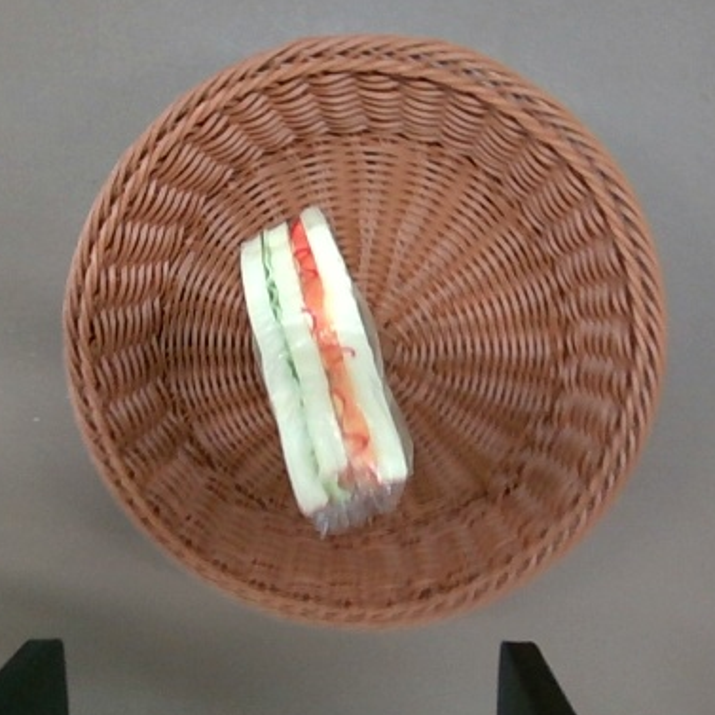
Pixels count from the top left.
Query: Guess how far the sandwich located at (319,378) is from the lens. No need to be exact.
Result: 317 mm
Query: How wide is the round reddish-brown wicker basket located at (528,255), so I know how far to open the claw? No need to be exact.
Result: 290 mm
